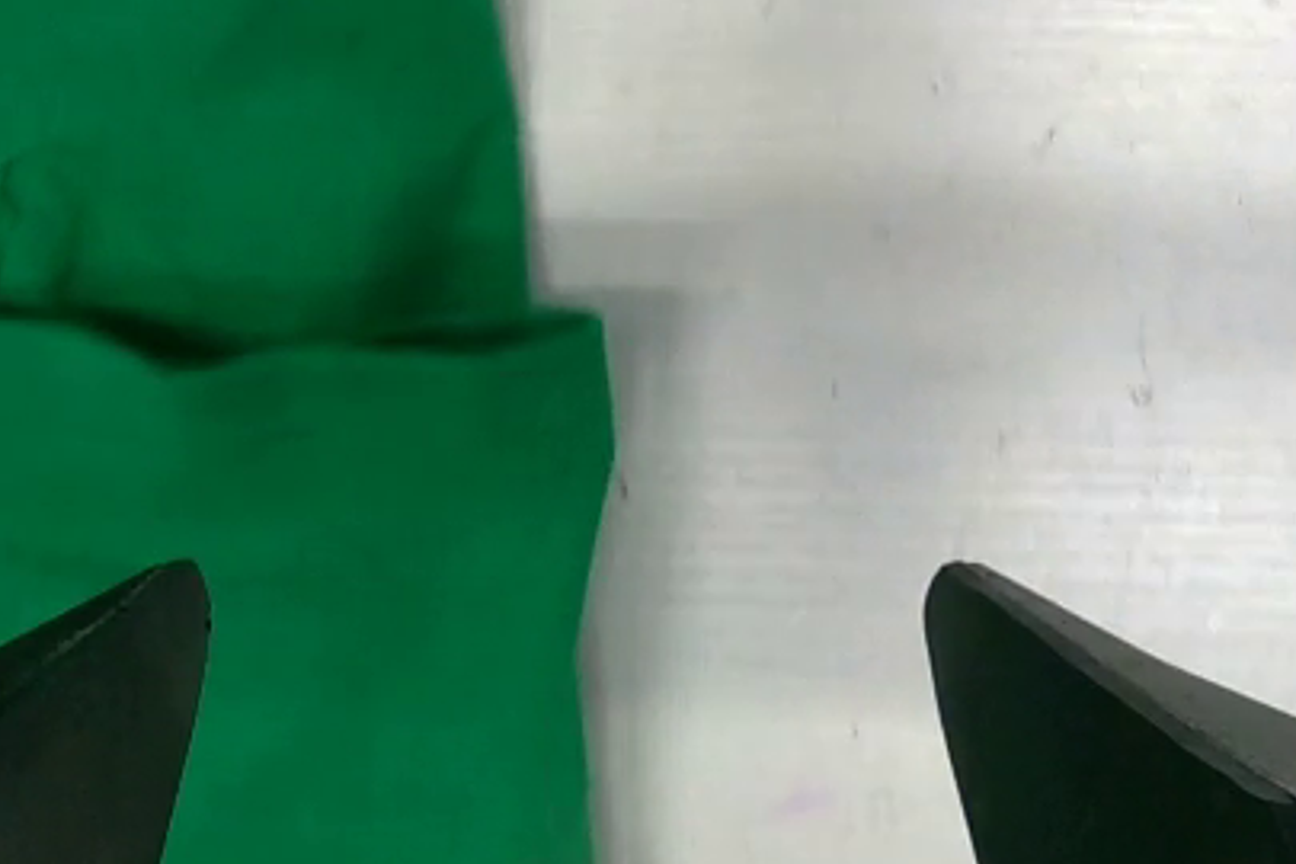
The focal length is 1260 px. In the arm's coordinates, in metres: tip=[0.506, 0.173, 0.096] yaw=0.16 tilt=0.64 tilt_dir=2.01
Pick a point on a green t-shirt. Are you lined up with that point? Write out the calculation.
Green t-shirt: at (4, 40)
Spot straight below the gripper: (659, 429)
Offset right in the picture ≈ -0.116 m
Offset up in the picture ≈ 0.067 m
Picture right, in the arm's axes = (cos(yaw), sin(yaw)) = (cos(0.16), sin(0.16)) = (0.987, 0.159)
Picture up, in the arm's axes = (-sin(yaw), cos(yaw)) = (-0.159, 0.987)
Move = offset right × picture right + offset up × picture up = -0.116 × (0.987, 0.159) + 0.067 × (-0.159, 0.987) = (-0.125, 0.048) m
Target = tip + move = (0.506, 0.173) + (-0.125, 0.048) = (0.381, 0.221) m
Length of the move = √((-0.125)² + 0.048²) = 0.134 m
Lined up (within 0.02 m)? 0.134 ≥ 0.02, so no
